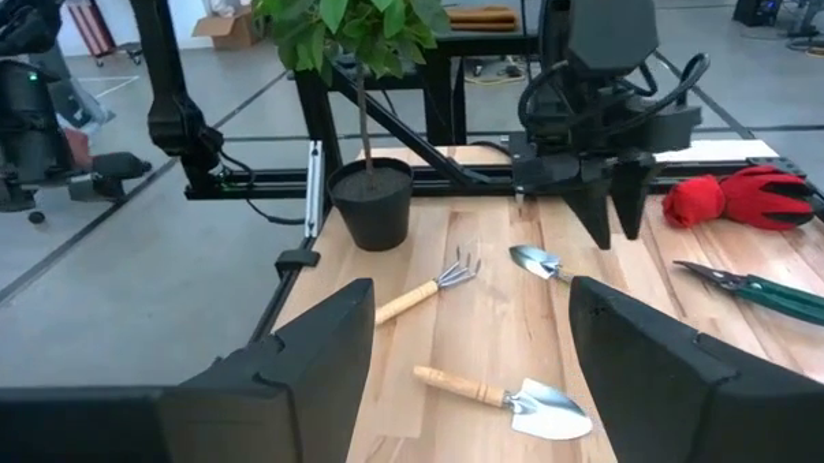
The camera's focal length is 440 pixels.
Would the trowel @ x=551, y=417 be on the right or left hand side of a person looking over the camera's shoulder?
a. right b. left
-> a.
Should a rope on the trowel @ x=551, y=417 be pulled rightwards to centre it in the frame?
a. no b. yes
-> a.
